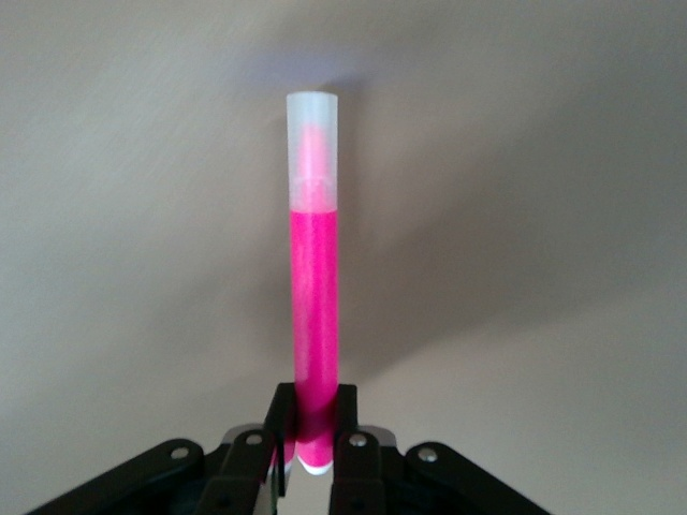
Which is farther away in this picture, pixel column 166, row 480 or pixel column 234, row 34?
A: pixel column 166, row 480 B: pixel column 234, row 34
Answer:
B
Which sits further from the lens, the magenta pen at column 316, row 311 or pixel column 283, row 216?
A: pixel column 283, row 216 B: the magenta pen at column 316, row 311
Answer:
A
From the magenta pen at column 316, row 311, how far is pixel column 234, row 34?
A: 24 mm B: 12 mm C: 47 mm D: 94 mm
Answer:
D
